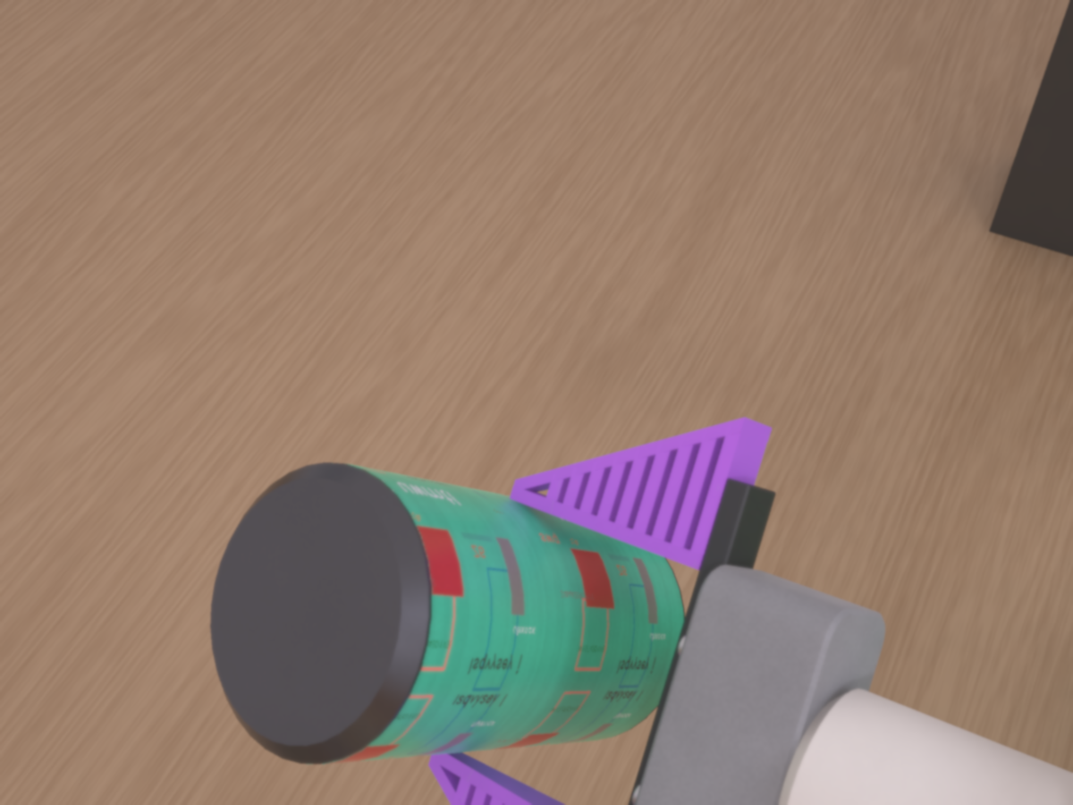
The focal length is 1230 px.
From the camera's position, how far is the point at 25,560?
1.659 m

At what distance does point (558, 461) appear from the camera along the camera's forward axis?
1735 millimetres

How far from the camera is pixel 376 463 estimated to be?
174.2cm

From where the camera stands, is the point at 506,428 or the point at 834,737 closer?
the point at 834,737

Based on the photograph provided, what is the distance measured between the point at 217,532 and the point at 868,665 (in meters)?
1.502

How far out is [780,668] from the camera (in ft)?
0.825

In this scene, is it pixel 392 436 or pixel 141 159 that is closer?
pixel 392 436

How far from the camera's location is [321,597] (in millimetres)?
267

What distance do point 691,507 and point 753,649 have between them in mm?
38

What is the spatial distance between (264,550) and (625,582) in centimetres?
9.7

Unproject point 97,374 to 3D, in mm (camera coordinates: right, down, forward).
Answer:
(-665, -43, 1863)

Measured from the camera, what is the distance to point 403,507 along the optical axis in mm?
263

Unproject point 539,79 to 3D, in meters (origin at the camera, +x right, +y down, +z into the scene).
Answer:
(0.006, -0.600, 2.284)

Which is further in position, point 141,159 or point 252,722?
point 141,159

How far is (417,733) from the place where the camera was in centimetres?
26.7

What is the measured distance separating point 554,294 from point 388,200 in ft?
1.184

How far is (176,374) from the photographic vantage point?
185.8 cm
